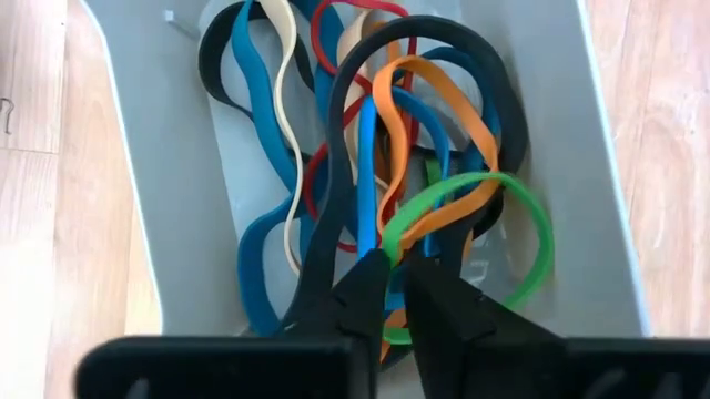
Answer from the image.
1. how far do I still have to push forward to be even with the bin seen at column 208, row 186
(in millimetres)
58
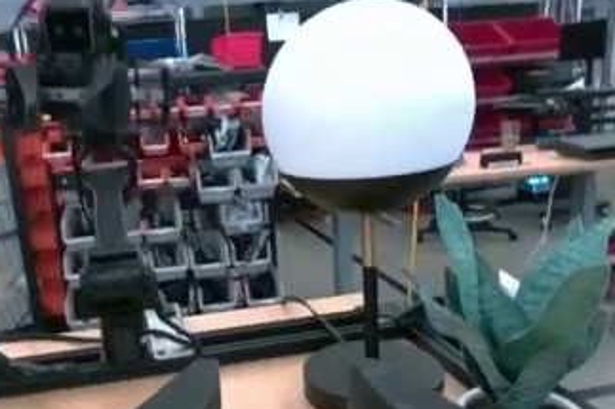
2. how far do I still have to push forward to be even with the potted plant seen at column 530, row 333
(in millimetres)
279
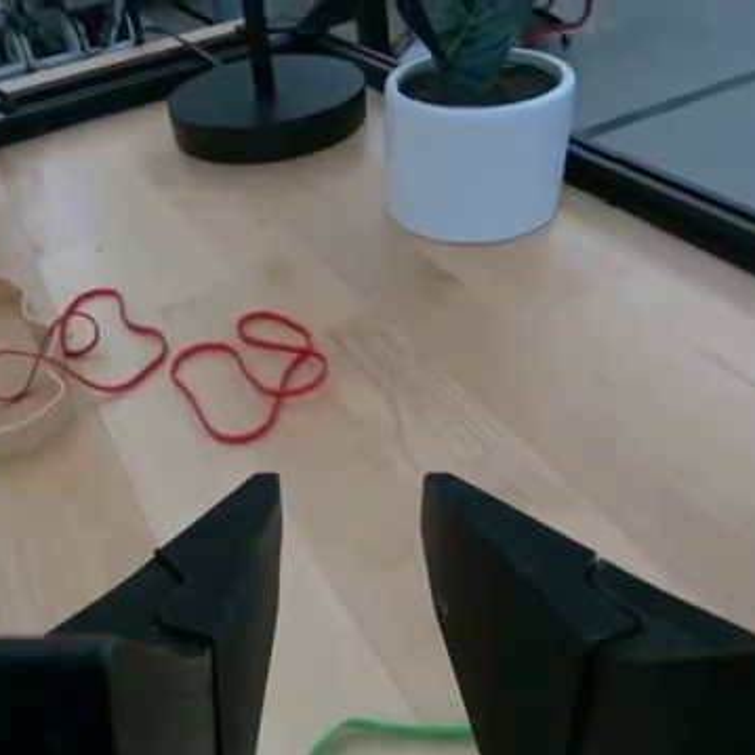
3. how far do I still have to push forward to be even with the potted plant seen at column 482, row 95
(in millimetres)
290
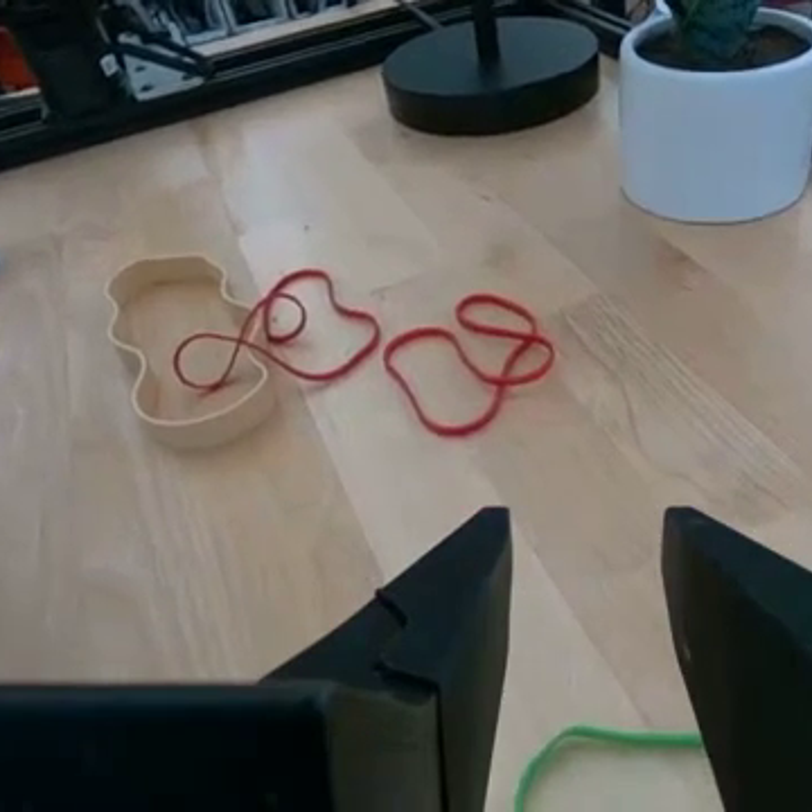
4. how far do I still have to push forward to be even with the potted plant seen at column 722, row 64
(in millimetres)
284
